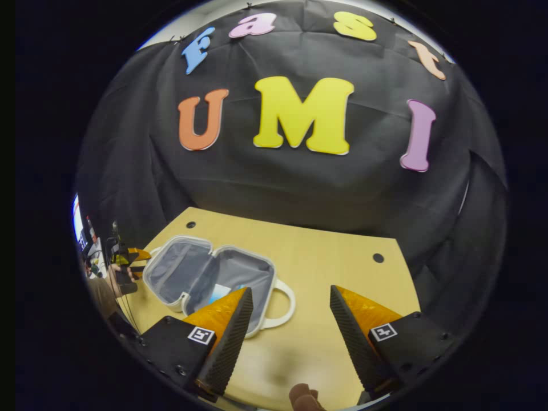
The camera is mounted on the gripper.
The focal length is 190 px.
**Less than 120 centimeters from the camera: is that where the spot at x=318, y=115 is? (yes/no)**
yes

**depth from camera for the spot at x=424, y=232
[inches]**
26.5 inches

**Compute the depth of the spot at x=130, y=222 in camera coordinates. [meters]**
0.758 meters

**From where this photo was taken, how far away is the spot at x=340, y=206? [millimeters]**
731 millimeters

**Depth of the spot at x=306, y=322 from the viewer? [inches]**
15.8 inches

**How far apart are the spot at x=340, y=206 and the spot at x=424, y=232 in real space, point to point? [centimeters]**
46.6 centimeters

